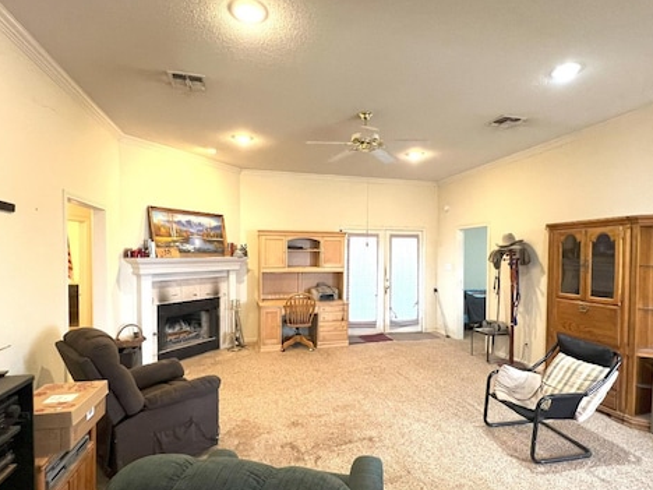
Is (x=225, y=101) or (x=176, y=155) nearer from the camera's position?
(x=225, y=101)

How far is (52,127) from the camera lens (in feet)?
9.70

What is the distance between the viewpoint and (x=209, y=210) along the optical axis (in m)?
5.76

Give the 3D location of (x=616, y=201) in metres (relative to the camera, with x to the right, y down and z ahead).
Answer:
(3.04, -0.44, 3.69)

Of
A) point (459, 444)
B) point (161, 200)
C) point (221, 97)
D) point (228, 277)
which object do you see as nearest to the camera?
point (459, 444)

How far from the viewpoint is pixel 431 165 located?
588cm

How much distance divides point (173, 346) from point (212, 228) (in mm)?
1860

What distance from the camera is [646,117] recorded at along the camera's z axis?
3.41 meters

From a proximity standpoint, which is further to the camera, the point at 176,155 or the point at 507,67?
the point at 176,155

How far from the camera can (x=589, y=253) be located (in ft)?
11.8

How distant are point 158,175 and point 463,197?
193 inches

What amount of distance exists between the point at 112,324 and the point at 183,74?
295cm

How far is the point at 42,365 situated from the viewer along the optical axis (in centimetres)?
276

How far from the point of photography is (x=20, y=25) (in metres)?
2.42

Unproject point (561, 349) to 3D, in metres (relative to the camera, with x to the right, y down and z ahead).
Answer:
(2.31, 1.03, 3.39)

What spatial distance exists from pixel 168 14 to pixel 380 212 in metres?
5.16

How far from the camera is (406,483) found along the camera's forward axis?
2.33m

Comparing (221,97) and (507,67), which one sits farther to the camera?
(221,97)

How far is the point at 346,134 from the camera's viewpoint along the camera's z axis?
4405mm

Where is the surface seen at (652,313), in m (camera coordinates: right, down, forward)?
(3.05, 0.65, 3.23)

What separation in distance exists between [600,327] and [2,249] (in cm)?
492

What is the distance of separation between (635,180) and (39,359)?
18.0 ft

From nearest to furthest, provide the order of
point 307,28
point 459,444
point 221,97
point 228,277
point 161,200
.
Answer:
point 307,28 → point 459,444 → point 221,97 → point 161,200 → point 228,277
